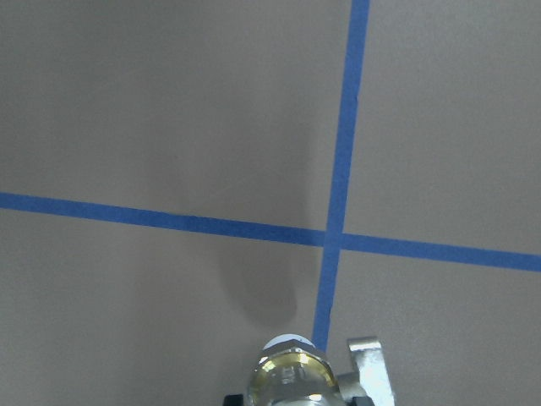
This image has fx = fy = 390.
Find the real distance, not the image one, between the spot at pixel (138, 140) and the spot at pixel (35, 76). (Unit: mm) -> It comes to 72 mm.
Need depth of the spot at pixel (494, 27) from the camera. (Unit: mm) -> Approximately 213 mm.
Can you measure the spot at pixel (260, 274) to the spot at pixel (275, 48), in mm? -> About 132 mm, straight-line.
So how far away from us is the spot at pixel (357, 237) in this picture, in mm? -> About 233 mm.
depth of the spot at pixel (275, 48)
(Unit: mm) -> 222 mm from the camera.
